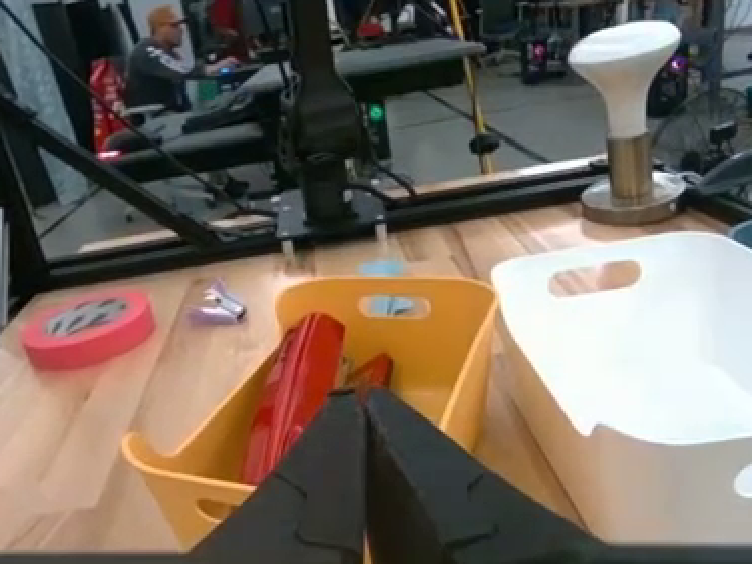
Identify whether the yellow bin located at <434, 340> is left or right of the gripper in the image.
right

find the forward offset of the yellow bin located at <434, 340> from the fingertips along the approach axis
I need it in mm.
approximately 279 mm

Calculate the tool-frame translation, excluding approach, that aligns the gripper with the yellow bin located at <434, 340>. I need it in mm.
72 mm to the right, 108 mm down

